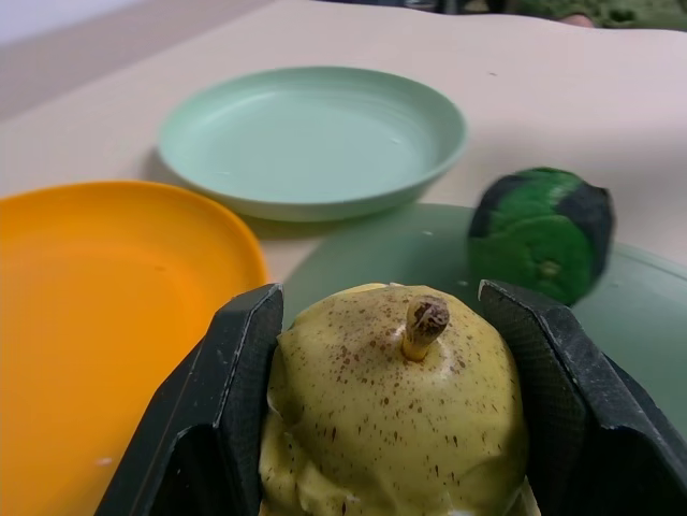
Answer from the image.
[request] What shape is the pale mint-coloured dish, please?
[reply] Round
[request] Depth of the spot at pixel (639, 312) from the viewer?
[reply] 17.4 cm
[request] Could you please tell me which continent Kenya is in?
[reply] Africa
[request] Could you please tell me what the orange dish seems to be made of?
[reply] Plastic, it seems
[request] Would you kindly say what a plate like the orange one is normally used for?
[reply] Serving or holding food
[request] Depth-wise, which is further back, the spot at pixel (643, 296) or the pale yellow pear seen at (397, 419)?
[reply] the spot at pixel (643, 296)
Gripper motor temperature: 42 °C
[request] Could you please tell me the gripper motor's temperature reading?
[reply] The gripper motor temperature is 42 °C.
